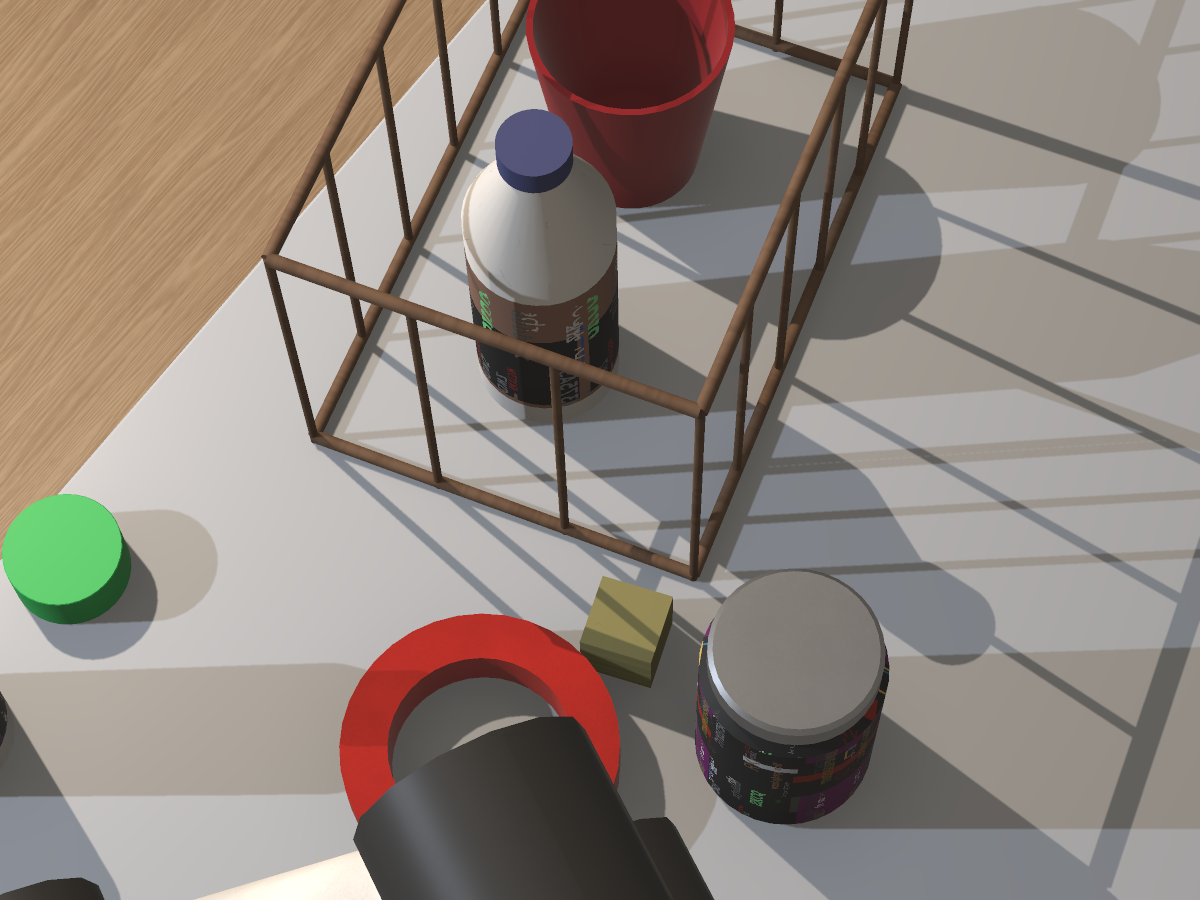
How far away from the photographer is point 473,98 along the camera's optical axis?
1.28m

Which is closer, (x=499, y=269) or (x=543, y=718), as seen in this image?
(x=543, y=718)

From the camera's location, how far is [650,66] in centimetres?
127.1

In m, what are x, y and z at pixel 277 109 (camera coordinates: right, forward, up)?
(-0.250, 2.143, 0.264)

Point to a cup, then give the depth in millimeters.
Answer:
[633,75], 1278 millimeters

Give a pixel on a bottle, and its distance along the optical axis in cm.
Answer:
[542, 265], 109.8 cm

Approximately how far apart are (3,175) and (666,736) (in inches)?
44.30

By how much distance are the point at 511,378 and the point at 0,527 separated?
906 mm

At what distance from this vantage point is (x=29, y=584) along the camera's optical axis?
117.0 cm

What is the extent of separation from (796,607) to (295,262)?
0.23 meters

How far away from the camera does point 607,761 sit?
1.13 meters

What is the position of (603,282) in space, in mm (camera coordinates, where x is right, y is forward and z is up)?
(1, 1131, 69)

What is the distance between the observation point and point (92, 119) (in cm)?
214.2

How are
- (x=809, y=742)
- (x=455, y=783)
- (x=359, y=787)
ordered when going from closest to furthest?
(x=455, y=783), (x=809, y=742), (x=359, y=787)

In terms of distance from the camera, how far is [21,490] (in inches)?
79.28

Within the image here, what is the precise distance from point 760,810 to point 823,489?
0.16 meters

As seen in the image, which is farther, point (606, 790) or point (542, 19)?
point (542, 19)

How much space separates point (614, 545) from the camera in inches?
46.93

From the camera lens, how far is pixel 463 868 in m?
0.79
